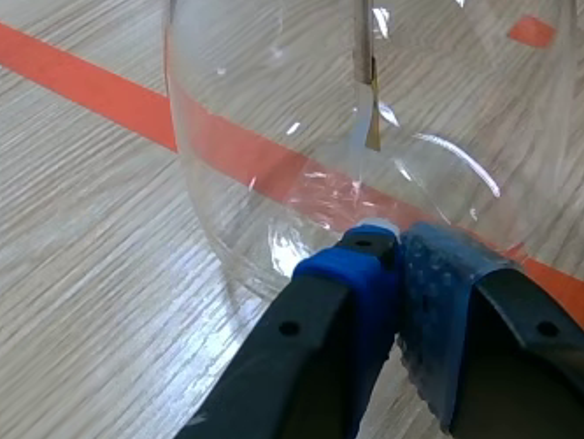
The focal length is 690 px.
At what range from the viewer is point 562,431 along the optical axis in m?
0.078

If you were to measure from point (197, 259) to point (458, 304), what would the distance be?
0.355 ft

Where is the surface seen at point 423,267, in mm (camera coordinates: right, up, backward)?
(22, -8, -112)

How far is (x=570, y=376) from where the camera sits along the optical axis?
78 millimetres

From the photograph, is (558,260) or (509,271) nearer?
(509,271)

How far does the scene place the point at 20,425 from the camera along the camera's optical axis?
0.167 meters

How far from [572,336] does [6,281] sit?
0.163 metres

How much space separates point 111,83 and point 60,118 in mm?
25

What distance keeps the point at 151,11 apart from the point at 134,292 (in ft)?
0.511

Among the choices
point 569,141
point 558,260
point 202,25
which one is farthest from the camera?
point 569,141

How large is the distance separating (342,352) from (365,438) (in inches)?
2.35

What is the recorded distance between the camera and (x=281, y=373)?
0.082 m

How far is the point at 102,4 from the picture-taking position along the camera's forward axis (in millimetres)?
311

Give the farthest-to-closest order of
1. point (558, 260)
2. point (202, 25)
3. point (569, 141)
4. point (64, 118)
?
point (64, 118) > point (569, 141) > point (558, 260) > point (202, 25)

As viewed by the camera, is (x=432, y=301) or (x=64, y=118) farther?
(x=64, y=118)

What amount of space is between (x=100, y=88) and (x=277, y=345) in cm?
19.9

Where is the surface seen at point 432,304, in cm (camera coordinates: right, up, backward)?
(2.3, -1.4, -11.0)

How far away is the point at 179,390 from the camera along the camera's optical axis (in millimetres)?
167

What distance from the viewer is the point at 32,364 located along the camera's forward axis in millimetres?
179

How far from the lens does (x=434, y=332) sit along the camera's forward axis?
11.1 centimetres

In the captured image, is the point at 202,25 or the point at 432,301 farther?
the point at 202,25

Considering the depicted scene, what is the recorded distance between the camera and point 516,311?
0.092 meters

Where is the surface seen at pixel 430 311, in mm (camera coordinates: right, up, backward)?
(23, -15, -111)
